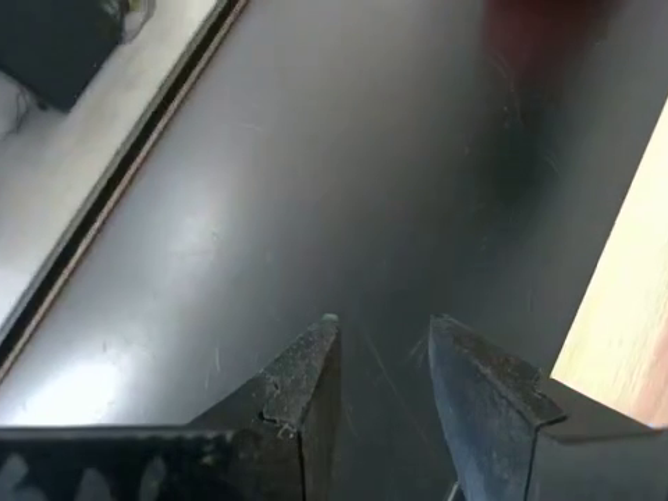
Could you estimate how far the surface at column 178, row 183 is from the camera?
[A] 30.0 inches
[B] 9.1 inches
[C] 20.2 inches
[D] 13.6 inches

C

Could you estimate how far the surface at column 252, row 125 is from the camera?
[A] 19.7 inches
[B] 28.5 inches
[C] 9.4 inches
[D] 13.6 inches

A

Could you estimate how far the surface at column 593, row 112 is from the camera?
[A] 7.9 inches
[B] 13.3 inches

B

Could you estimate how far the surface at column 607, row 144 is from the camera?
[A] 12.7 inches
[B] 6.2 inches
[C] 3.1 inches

A

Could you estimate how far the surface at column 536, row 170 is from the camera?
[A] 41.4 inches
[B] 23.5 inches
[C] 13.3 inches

C

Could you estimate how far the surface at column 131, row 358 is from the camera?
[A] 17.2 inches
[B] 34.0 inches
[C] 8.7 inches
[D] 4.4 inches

A

